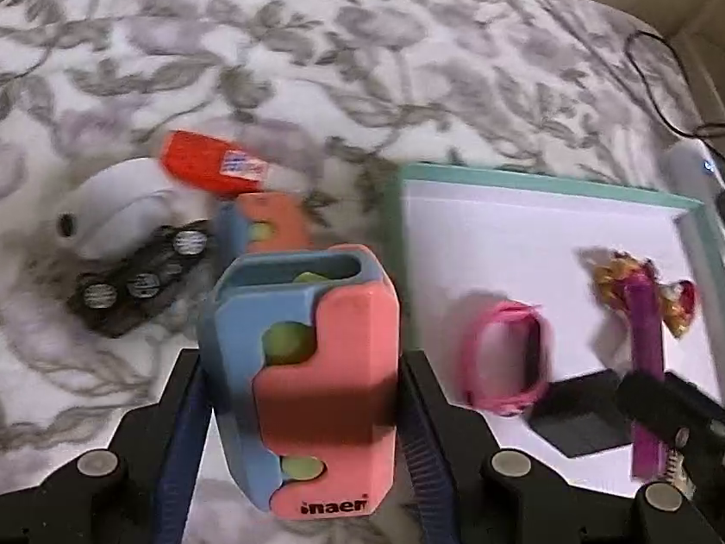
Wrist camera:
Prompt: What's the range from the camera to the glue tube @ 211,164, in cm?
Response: Around 25.7 cm.

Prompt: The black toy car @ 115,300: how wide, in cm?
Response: My estimate is 2.7 cm.

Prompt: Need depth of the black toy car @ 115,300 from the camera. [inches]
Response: Roughly 8.1 in.

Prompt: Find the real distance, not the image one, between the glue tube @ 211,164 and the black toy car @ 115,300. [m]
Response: My estimate is 0.086 m.

